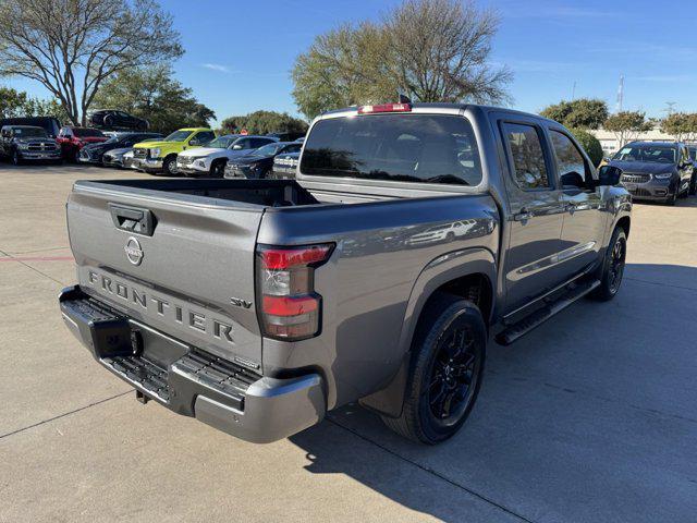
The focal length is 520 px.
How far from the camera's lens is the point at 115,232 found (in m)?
2.70

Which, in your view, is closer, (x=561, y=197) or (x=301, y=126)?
(x=561, y=197)

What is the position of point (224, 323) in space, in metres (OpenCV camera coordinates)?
(-0.53, 0.26, 2.23)

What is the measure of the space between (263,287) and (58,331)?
3243mm

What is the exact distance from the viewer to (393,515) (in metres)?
2.44

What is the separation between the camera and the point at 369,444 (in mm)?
3004

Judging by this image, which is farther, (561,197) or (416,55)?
(416,55)

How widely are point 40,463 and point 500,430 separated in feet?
8.43

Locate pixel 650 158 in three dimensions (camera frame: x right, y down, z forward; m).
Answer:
(8.74, -2.98, 15.08)

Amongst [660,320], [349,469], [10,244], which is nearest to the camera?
[349,469]

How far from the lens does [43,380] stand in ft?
11.7

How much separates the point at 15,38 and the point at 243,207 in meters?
40.3

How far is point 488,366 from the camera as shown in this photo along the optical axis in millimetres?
4082

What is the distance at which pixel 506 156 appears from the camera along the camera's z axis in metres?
3.44

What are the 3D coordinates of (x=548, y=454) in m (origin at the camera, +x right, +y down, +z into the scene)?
(1.12, 1.09, 2.93)

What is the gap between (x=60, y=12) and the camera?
32719 mm

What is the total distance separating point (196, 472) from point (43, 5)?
126 feet

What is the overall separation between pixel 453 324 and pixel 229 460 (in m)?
1.42

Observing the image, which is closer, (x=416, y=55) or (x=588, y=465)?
(x=588, y=465)

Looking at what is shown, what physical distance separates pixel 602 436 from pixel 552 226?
5.16 ft

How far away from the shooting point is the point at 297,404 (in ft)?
6.88

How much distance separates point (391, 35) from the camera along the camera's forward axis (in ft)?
113

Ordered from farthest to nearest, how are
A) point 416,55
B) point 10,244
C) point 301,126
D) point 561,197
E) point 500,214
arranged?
point 301,126, point 416,55, point 10,244, point 561,197, point 500,214
